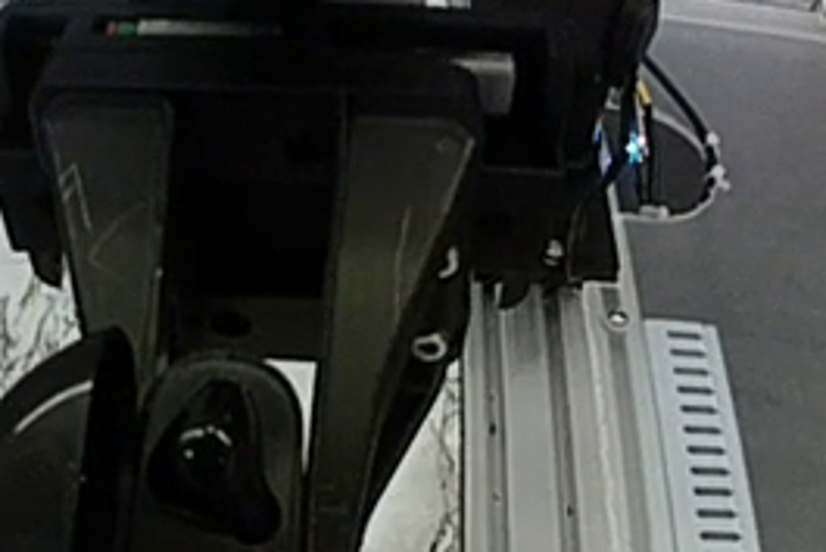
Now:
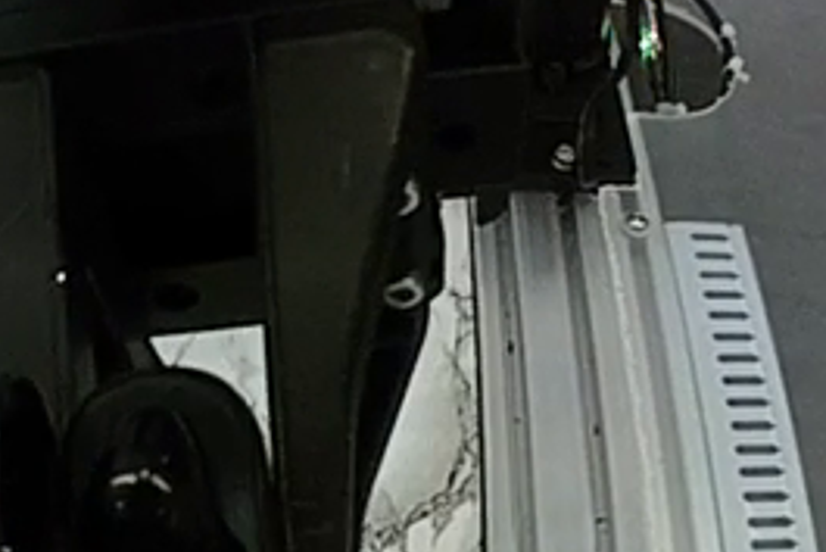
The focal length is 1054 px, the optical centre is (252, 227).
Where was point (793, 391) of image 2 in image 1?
[756, 483]
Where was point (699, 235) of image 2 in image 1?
[675, 333]
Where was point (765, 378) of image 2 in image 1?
[730, 470]
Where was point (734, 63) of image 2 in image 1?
[716, 171]
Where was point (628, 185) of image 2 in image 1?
[610, 282]
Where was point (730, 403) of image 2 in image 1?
[697, 492]
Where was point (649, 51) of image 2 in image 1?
[637, 155]
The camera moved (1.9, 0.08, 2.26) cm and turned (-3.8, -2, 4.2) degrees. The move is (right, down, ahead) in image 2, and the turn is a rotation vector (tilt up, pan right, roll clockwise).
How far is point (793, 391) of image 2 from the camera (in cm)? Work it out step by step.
Same point in image 1: (756, 483)
Lens distortion: too large to triangulate
Estimated depth ≈ 38.8 cm
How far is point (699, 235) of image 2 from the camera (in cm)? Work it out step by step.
Same point in image 1: (675, 333)
Lens distortion: too large to triangulate
Estimated depth ≈ 44.6 cm
